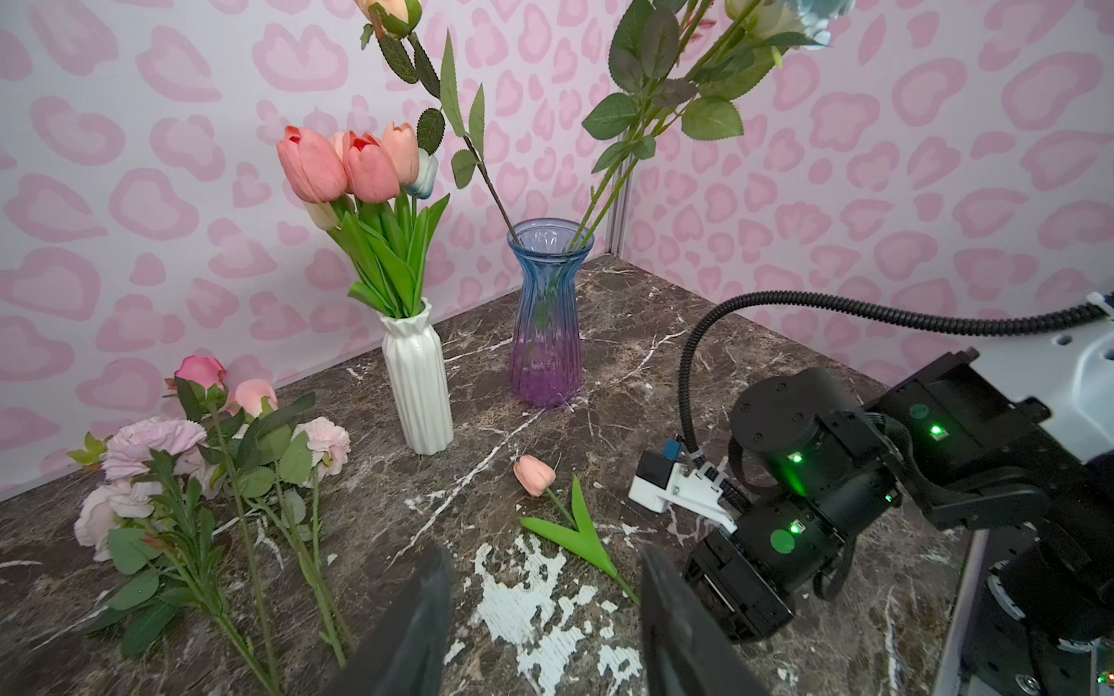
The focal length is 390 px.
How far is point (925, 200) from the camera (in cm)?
55.1
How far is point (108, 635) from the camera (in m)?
0.333
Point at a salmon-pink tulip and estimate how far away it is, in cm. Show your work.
Pixel: (307, 155)
Opposite edges: (286, 174), (335, 151)
Span in pixels = sqrt((335 - 286)^2 + (174 - 151)^2) = 54 px
True span ≈ 3.5 cm
Distance from the camera = focal length * true span / span in pixels = 390 * 3.5 / 54 = 25.3 cm
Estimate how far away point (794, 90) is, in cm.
62.0
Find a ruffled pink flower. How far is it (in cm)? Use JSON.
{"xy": [156, 433], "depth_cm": 35.9}
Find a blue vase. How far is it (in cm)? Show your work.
Pixel: (547, 327)
Opposite edges: (550, 218), (550, 407)
Span in pixels = 407 - 218 = 189 px
True span ≈ 23.4 cm
Distance from the camera = focal length * true span / span in pixels = 390 * 23.4 / 189 = 48.3 cm
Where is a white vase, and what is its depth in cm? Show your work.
Pixel: (412, 344)
Opposite edges: (391, 384), (445, 371)
Span in pixels = sqrt((445 - 391)^2 + (384 - 371)^2) = 56 px
True span ≈ 5.7 cm
Distance from the camera = focal length * true span / span in pixels = 390 * 5.7 / 56 = 39.7 cm
